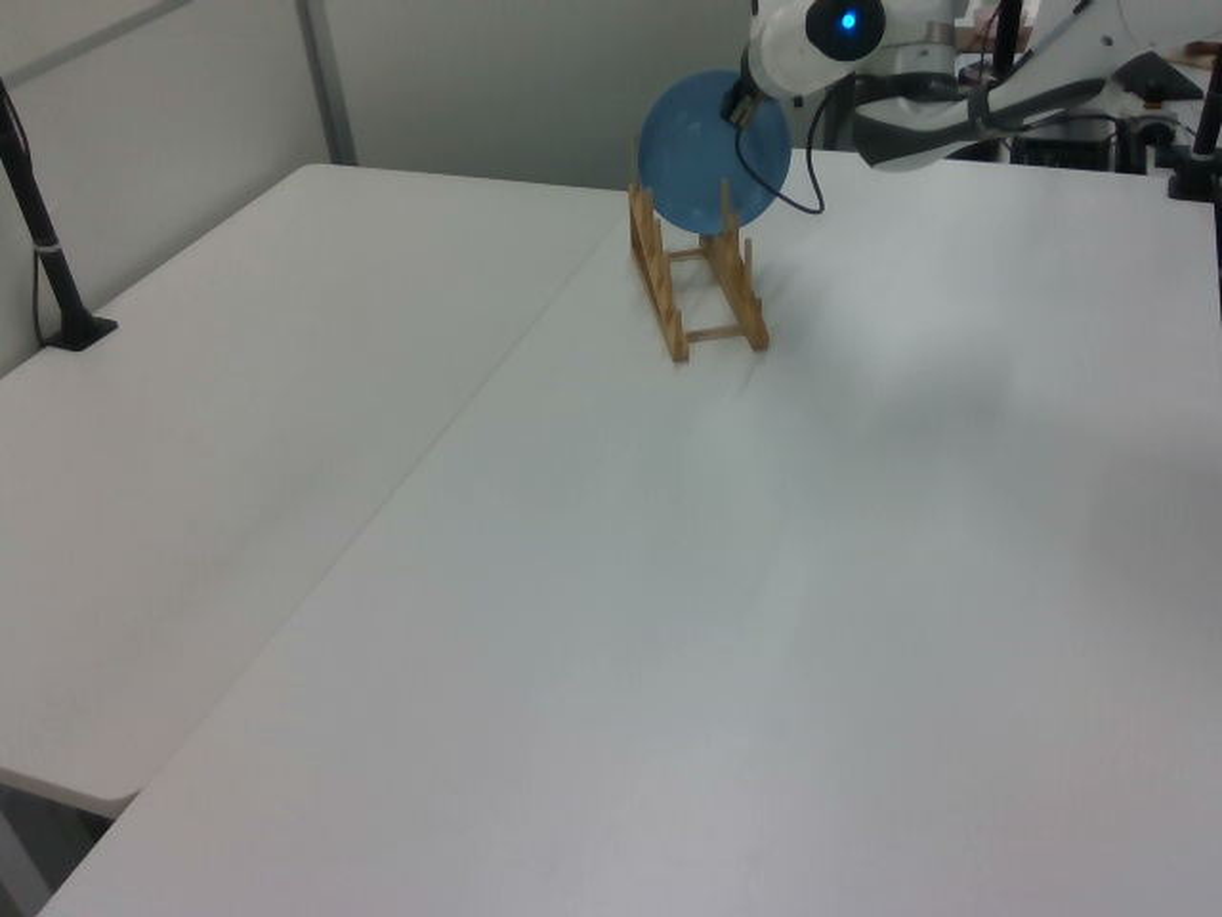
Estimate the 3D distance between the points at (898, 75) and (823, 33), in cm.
9.8
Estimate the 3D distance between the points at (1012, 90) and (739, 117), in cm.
36.7
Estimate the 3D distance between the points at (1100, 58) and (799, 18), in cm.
27.1
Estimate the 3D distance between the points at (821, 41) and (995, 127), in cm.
17.7
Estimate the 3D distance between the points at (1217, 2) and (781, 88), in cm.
42.7
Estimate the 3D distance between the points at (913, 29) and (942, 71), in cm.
5.2
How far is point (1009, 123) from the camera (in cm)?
105.6
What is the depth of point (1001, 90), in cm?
104.1
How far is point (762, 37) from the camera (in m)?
1.19
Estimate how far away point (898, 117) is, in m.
1.13
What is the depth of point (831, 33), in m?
1.07
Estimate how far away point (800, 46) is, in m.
1.09
